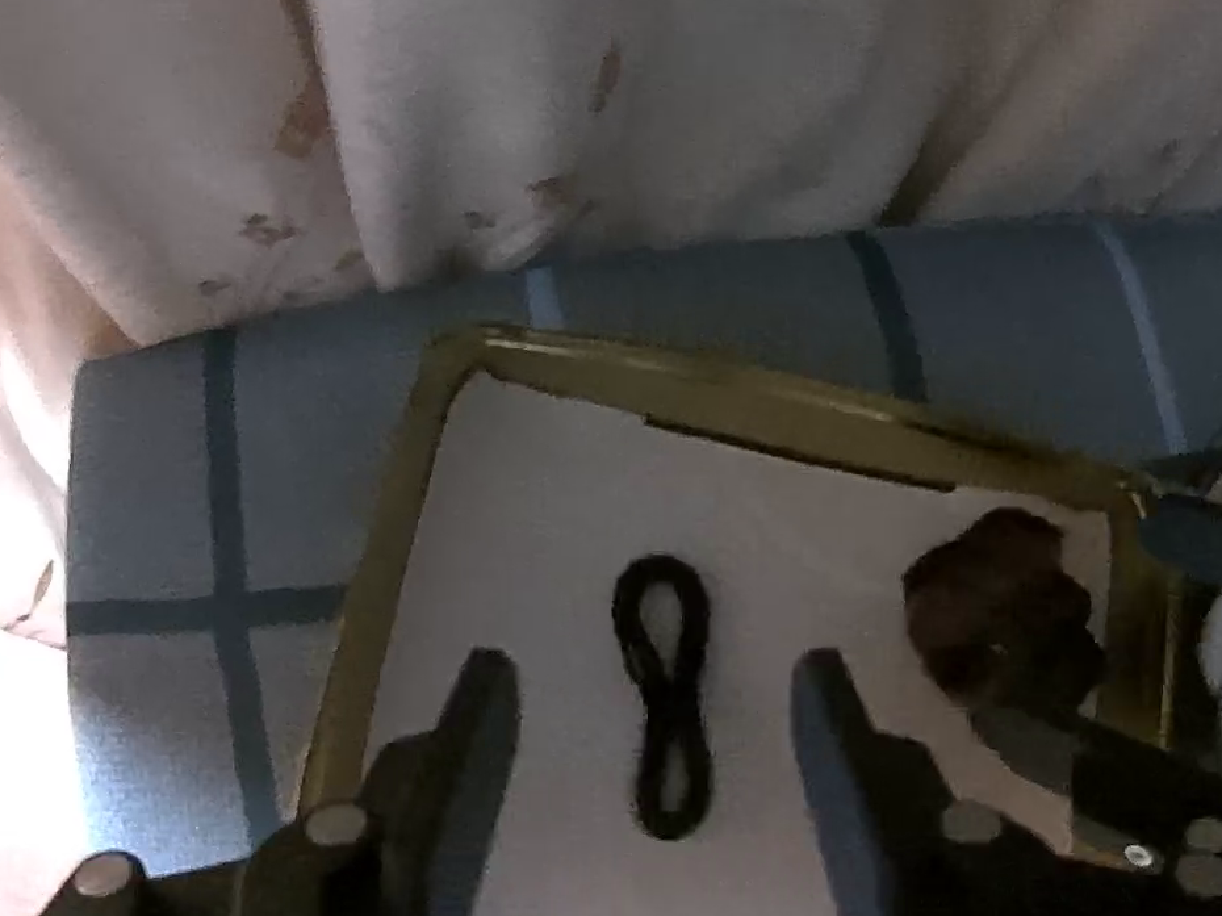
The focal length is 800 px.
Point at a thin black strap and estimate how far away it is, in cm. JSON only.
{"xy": [670, 694], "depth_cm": 19.5}
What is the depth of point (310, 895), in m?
0.065
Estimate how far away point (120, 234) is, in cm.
15.7
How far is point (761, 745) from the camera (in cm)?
19.6
